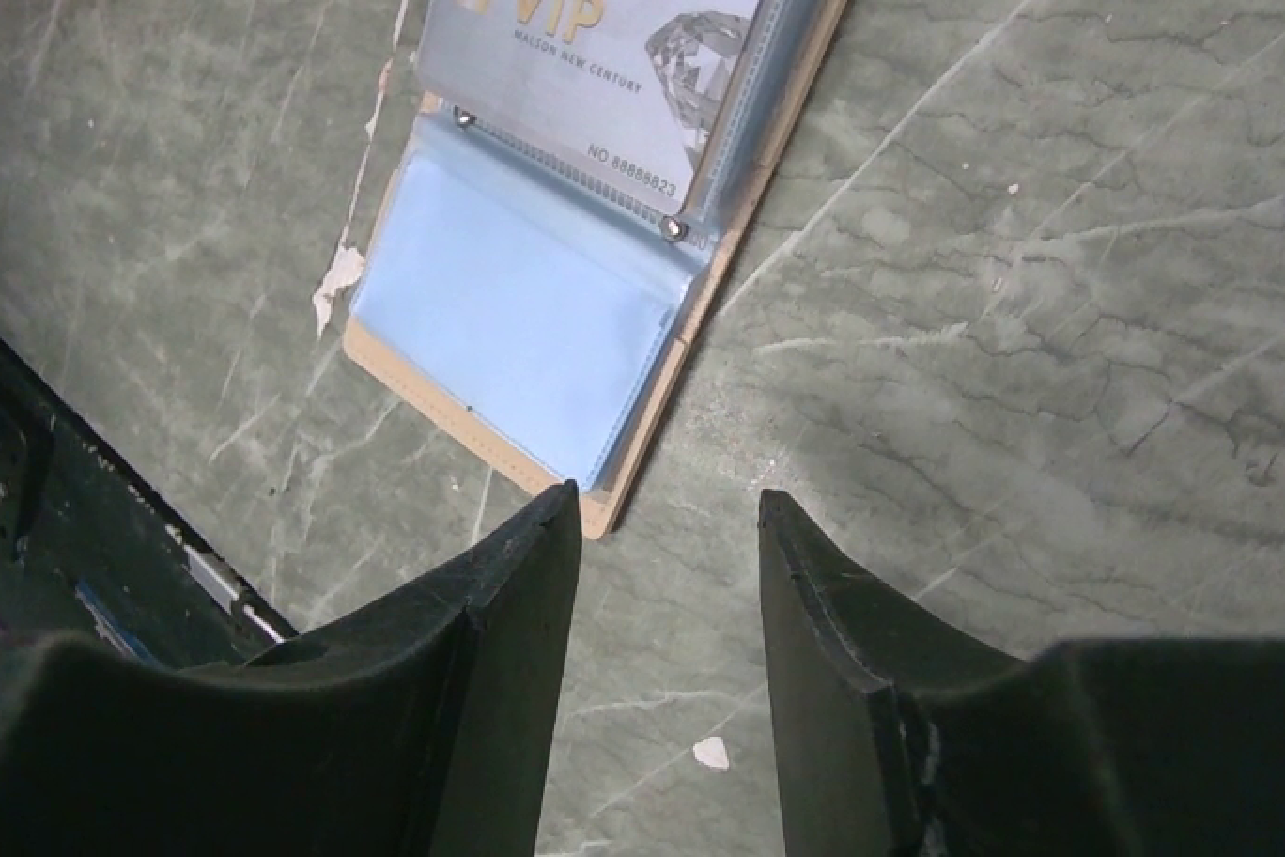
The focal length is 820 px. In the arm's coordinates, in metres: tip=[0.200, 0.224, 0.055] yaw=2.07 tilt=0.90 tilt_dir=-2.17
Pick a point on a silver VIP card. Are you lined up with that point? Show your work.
Silver VIP card: pixel (579, 44)
Going straight down, the gripper lands at: (770, 467)
Error right in the image ≈ -0.037 m
Error up in the image ≈ 0.094 m
Image right, in the arm's axes = (cos(yaw), sin(yaw)) = (cos(2.07), sin(2.07)) = (-0.479, 0.878)
Image up, in the arm's axes = (-sin(yaw), cos(yaw)) = (-0.878, -0.479)
Move = error right * image right + error up * image up = -0.037 * (-0.479, 0.878) + 0.094 * (-0.878, -0.479) = (-0.065, -0.078) m
Goal = tip + move = (0.200, 0.224) + (-0.065, -0.078) = (0.135, 0.146) m
Distance to move = sqrt((-0.065)^2 + (-0.078)^2) = 0.102 m
Lined up (within 0.02 m)? 0.102 >= 0.02, so no
